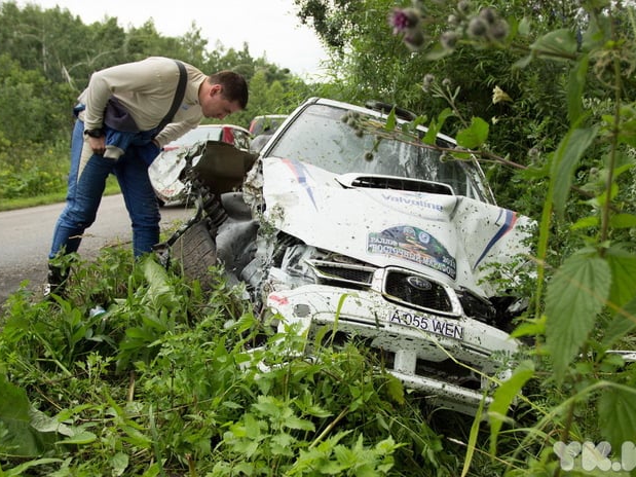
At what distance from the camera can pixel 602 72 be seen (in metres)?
1.06

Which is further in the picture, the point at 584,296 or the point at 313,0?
the point at 313,0

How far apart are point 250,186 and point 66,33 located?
176 feet

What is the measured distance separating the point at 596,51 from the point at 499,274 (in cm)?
201

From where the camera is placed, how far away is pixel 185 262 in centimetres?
365

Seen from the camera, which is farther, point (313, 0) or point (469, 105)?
point (313, 0)

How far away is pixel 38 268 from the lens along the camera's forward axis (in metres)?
5.10

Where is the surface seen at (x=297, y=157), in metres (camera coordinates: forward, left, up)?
(3.90, 0.15, 0.58)

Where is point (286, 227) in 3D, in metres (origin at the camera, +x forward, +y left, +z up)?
(3.07, 0.18, 0.06)

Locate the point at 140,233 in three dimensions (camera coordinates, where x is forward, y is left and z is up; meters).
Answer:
(4.11, 1.34, 0.03)

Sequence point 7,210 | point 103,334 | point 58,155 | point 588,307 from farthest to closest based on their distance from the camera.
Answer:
1. point 58,155
2. point 7,210
3. point 103,334
4. point 588,307

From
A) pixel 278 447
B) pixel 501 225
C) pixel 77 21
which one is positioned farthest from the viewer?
pixel 77 21

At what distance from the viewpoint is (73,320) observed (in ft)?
9.19

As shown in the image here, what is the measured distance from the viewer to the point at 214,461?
1.91 m

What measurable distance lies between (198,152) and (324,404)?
2.49 m

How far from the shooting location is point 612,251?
3.64ft

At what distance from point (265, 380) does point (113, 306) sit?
1.33 m

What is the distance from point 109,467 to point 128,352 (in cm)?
81

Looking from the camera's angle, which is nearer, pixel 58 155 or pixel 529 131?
pixel 529 131

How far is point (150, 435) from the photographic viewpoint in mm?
2074

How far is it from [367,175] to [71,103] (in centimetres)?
2655

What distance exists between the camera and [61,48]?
4588 cm

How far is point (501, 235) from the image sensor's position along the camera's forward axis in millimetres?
3367
